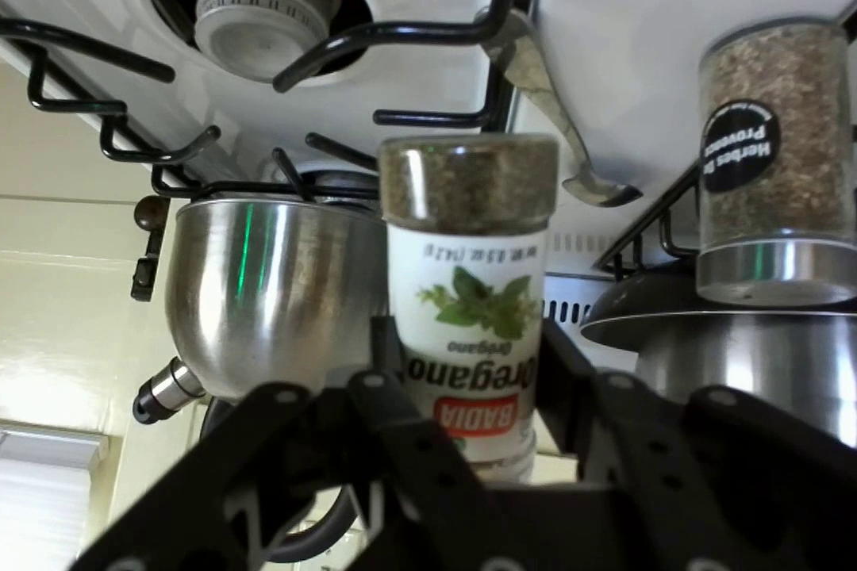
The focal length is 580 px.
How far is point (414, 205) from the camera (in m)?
0.133
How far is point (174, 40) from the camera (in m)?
0.289
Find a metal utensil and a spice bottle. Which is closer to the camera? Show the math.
Metal utensil: pixel (513, 48), depth ≈ 22.7 cm
Spice bottle: pixel (466, 185), depth ≈ 12.7 cm
Compare the depths: 12.7 < 22.7
Closer: spice bottle
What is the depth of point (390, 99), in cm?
31.3
